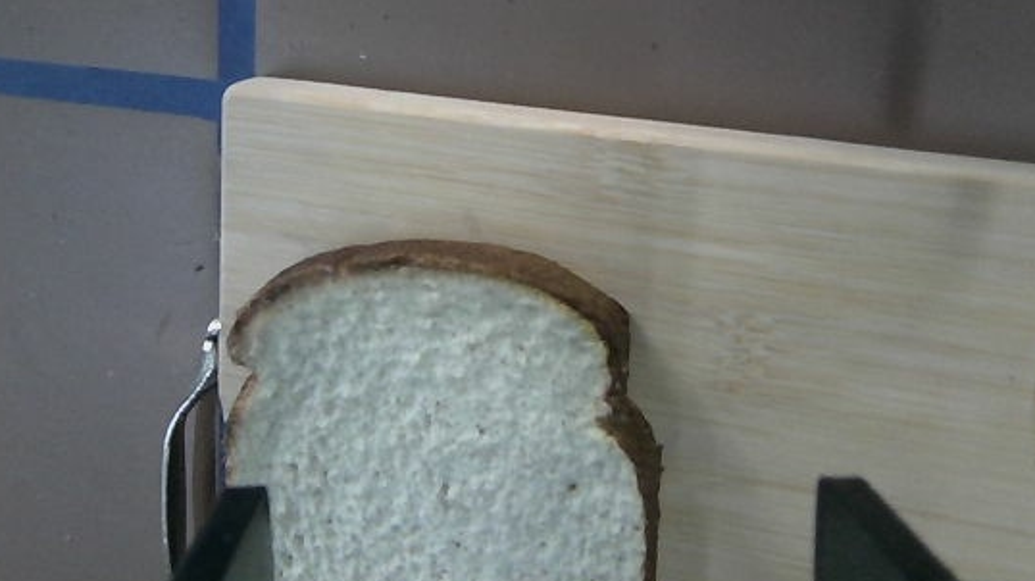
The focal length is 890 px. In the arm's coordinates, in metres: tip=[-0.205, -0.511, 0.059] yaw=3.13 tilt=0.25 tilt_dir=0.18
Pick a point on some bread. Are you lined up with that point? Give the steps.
Bread: at (449, 443)
Where the gripper would land: (562, 430)
Offset right in the picture ≈ -0.025 m
Offset up in the picture ≈ -0.006 m
Picture right, in the arm's axes = (cos(yaw), sin(yaw)) = (cos(3.13), sin(3.13)) = (-1.000, 0.012)
Picture up, in the arm's axes = (-sin(yaw), cos(yaw)) = (-0.012, -1.000)
Move = offset right × picture right + offset up × picture up = -0.025 × (-1.000, 0.012) + (-0.006) × (-0.012, -1.000) = (0.025, 0.006) m
New position = tip + move = (-0.205, -0.511) + (0.025, 0.006) = (-0.180, -0.505) m
Length of the move = √(0.025² + 0.006²) = 0.026 m
Lined up (within 0.02 m)? 0.026 ≥ 0.02, so no
